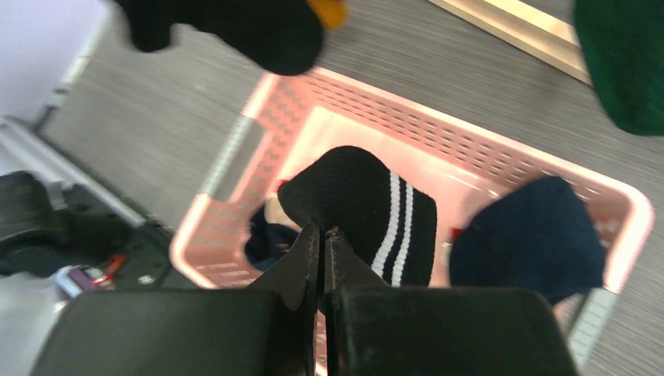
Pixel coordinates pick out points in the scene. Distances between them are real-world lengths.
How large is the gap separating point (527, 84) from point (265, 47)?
0.245m

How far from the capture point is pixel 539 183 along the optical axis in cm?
22.8

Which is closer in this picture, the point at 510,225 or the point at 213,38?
the point at 510,225

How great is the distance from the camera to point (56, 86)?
1.744ft

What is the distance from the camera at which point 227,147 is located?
29.8 cm

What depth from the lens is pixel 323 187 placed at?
0.155 meters

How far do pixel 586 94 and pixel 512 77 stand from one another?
0.206ft

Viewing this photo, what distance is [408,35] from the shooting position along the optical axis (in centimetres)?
35.9

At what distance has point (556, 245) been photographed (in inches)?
8.26

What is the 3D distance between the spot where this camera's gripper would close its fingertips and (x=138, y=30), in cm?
14.8

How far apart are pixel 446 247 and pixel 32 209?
1.237ft

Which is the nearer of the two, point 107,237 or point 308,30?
point 308,30

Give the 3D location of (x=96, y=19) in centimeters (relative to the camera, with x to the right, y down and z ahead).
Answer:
(-36.0, -26.9, 52.2)

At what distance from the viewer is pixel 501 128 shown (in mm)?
315

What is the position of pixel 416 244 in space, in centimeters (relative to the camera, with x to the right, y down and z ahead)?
(5.0, 2.9, 18.8)

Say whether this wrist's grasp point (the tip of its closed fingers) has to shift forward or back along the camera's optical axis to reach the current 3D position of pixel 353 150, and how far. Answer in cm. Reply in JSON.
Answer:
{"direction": "forward", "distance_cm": 2.4}

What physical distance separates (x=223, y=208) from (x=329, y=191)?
190 mm

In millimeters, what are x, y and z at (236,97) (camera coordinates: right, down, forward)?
(-110, -114, 408)

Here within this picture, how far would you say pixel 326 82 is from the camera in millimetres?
297

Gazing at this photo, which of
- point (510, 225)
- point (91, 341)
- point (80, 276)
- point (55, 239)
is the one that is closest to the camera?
point (91, 341)

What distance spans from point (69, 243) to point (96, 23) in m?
0.378

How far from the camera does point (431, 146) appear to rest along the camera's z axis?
1.001 ft

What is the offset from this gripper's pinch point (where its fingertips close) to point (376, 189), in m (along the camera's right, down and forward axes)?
(0.028, -0.020, 0.023)

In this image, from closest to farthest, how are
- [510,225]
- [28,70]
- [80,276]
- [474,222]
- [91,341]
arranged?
[91,341]
[510,225]
[474,222]
[80,276]
[28,70]

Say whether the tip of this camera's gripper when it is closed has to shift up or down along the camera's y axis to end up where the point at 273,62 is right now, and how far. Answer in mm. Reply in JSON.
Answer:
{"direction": "up", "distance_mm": 117}

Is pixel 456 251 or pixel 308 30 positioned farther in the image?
pixel 456 251

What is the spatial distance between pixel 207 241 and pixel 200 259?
17mm
